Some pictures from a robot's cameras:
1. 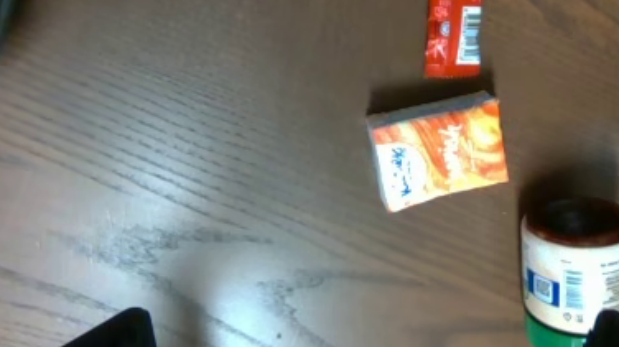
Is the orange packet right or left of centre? right
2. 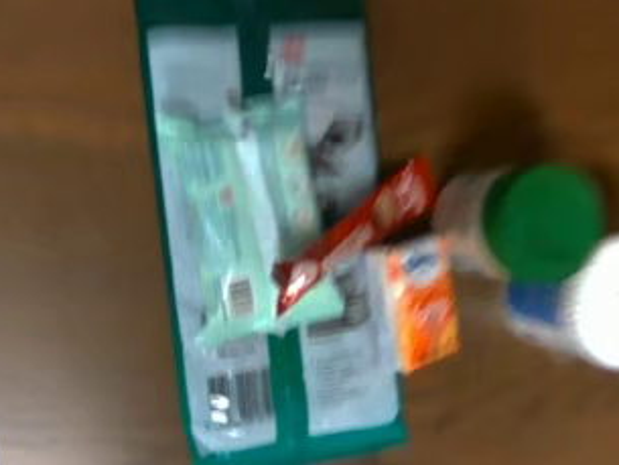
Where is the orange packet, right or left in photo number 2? right
